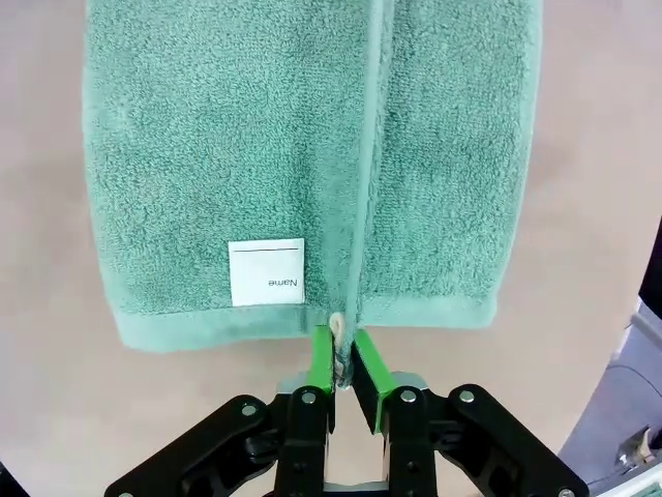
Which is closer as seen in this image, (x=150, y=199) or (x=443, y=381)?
(x=150, y=199)

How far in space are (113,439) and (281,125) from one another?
0.25m

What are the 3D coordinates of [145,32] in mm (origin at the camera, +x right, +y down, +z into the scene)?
(-74, -89, 117)

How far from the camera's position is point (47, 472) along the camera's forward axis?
0.25 metres

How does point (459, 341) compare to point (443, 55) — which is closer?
point (443, 55)

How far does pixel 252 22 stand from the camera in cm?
12.2

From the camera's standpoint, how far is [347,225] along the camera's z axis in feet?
0.52

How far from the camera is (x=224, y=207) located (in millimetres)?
149

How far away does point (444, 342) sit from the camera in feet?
0.65

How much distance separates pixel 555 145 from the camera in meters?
0.16

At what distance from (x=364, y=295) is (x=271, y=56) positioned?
11.2cm

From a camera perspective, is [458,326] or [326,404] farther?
[458,326]

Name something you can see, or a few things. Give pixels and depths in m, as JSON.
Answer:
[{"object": "label", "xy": [267, 271], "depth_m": 0.161}]

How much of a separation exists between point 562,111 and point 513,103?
0.104 feet

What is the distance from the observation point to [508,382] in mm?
217

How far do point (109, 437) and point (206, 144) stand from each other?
0.749ft

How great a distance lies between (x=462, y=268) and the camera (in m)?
0.17

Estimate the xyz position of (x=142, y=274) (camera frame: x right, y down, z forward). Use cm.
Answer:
(-8.3, 0.8, 15.1)
